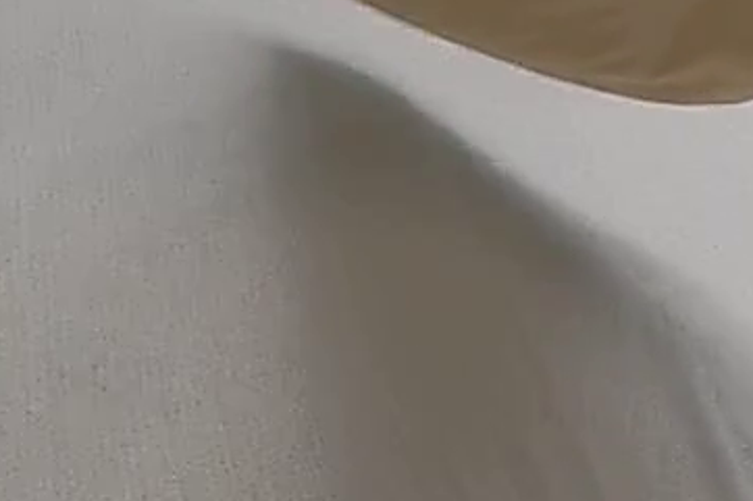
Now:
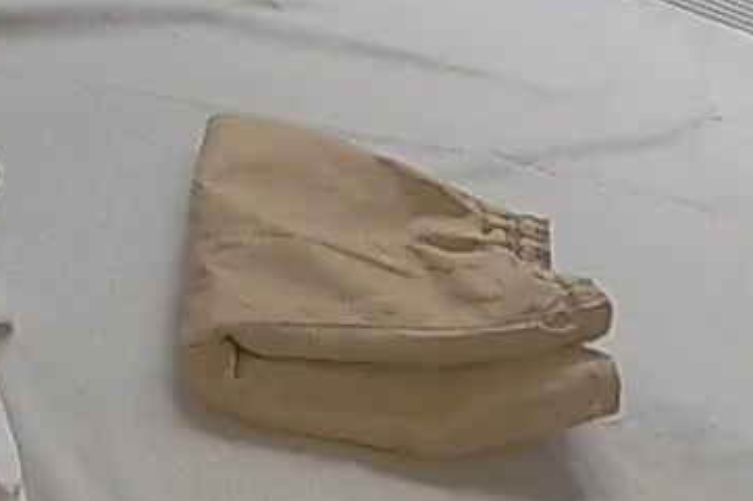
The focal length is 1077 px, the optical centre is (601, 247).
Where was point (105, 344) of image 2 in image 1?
[23, 287]
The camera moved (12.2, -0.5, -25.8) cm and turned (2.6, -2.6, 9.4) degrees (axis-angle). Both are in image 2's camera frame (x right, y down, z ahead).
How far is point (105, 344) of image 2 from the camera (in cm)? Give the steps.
Match in image 1: (23, 287)
Lens distortion: too large to triangulate
Depth ≈ 50.6 cm
